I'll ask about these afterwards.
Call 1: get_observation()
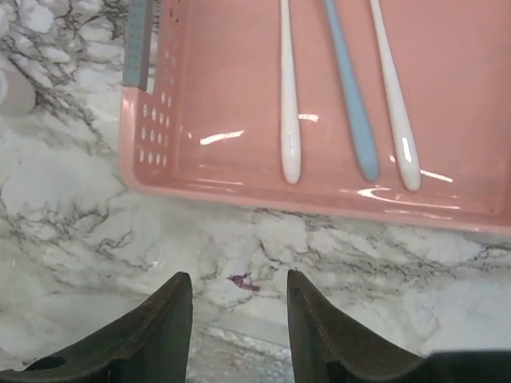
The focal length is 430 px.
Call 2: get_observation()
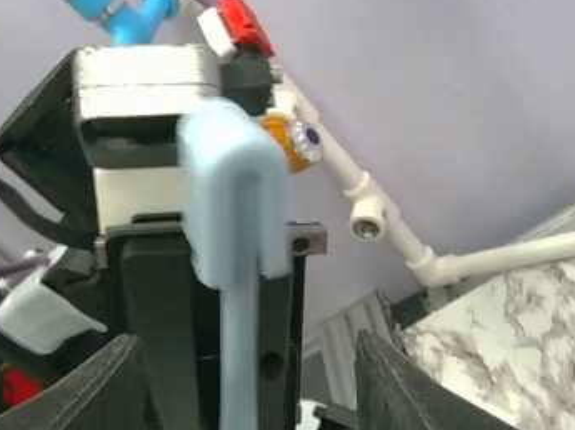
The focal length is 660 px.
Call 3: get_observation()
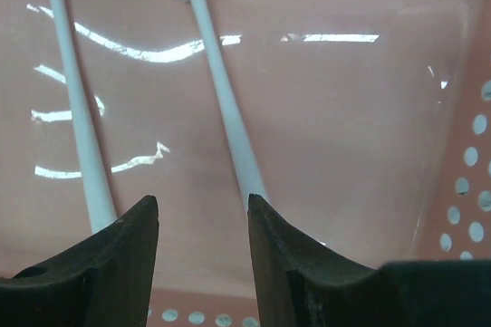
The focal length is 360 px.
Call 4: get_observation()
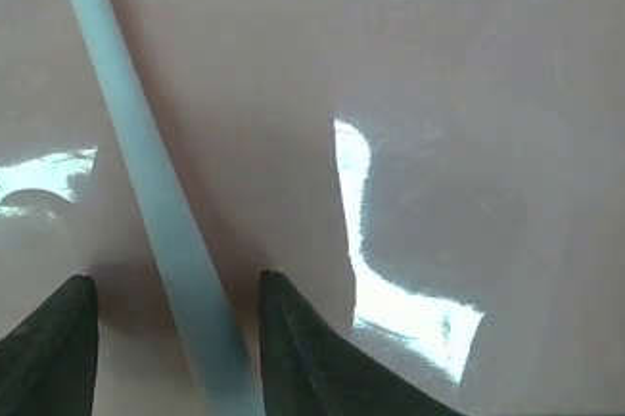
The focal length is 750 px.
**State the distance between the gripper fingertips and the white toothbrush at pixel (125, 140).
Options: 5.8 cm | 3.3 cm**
3.3 cm

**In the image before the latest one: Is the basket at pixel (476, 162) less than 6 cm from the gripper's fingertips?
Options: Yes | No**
No

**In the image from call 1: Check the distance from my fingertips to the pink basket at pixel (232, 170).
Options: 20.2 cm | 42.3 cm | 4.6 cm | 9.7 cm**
20.2 cm

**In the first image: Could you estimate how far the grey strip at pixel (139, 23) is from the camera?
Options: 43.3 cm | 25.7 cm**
25.7 cm

